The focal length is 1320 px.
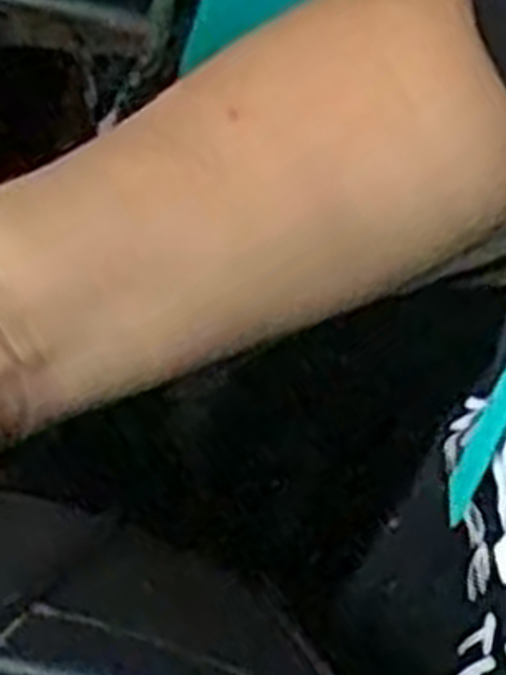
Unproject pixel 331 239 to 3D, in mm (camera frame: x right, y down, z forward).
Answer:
(22, -27, 362)

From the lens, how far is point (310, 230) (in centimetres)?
35.9

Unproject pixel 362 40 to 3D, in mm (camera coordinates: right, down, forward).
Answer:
(31, -82, 370)

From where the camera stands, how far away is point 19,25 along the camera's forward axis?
66.2cm

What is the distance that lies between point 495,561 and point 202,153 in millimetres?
129

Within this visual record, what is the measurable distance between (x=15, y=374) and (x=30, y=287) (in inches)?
0.83

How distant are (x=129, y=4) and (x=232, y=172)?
1.059ft

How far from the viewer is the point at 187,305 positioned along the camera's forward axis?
1.133 feet

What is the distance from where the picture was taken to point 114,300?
335 mm

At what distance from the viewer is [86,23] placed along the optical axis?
0.659 metres

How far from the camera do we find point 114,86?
674 millimetres

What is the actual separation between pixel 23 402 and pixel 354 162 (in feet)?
0.362

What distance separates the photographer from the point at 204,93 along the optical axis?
35.9 centimetres

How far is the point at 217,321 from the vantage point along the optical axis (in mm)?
351

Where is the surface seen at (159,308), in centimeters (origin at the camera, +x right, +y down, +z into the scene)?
(-2.3, -0.7, 34.1)

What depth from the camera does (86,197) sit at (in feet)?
1.098
